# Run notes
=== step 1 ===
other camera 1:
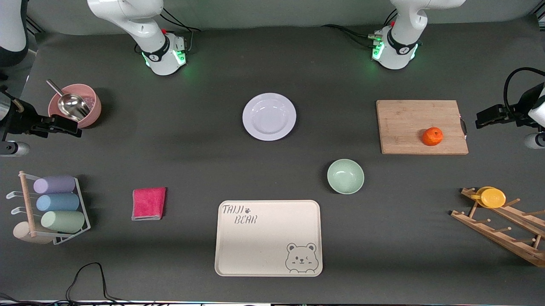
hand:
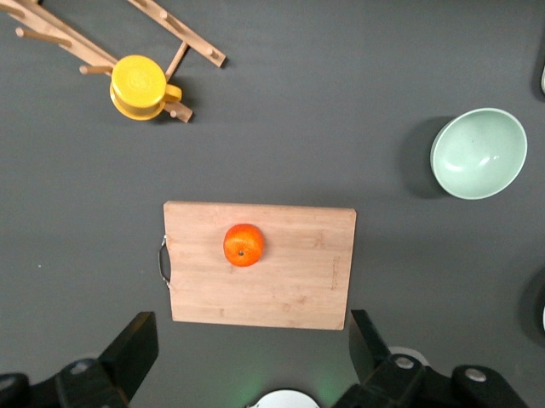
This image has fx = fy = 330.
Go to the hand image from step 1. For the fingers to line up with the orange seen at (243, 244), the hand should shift 0.041 m left.
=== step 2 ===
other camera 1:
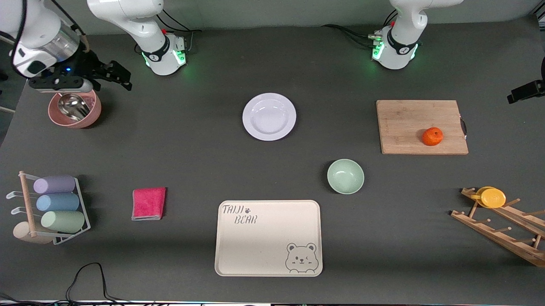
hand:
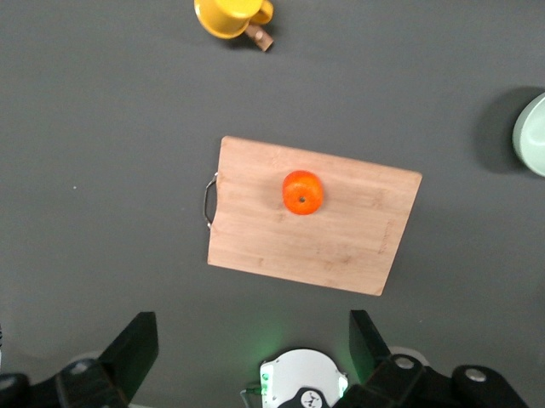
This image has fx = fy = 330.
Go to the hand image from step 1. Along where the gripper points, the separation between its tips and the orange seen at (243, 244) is 0.360 m.
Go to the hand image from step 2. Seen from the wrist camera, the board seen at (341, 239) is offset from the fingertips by 0.125 m right.
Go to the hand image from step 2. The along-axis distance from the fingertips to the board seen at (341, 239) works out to 0.415 m.
